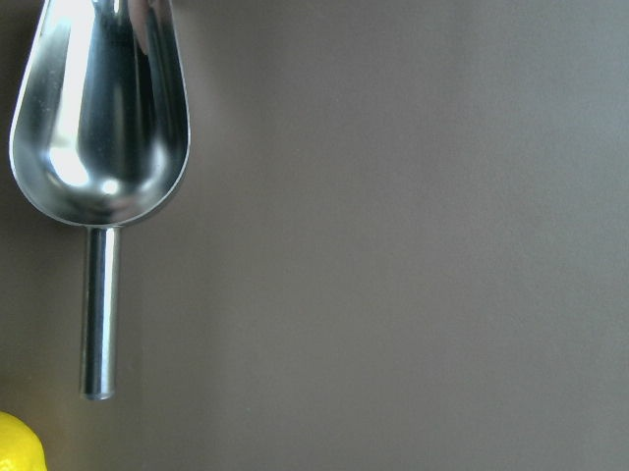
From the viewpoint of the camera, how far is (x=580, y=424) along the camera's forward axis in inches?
12.68

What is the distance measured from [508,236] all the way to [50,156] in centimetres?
28.6

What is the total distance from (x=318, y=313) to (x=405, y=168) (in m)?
0.112

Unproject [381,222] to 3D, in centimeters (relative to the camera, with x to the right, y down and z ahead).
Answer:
(4.3, -0.8, 29.9)

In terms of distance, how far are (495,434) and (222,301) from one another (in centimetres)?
21.3

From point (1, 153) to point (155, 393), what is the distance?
0.183 m

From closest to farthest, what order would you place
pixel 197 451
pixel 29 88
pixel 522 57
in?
pixel 29 88
pixel 522 57
pixel 197 451

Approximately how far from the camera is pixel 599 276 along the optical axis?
309 millimetres

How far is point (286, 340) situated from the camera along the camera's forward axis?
30.6cm

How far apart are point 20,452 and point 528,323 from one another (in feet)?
1.087

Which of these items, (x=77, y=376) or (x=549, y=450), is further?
(x=549, y=450)

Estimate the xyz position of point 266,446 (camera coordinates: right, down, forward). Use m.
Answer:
(-0.034, 0.147, 0.314)

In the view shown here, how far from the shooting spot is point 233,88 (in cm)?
28.5

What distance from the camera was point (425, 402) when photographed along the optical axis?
31.5cm

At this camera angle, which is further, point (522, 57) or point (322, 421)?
point (322, 421)

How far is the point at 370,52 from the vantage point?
0.286 meters

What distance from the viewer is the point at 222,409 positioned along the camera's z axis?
12.19 inches

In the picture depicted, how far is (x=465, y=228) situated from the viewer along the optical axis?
0.989 feet

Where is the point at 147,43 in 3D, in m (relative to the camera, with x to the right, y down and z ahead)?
(-0.096, -0.109, 0.260)

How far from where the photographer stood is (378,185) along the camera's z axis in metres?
0.296

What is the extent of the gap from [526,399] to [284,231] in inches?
8.13

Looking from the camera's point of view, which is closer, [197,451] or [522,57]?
[522,57]

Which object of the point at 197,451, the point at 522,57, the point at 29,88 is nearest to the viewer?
the point at 29,88
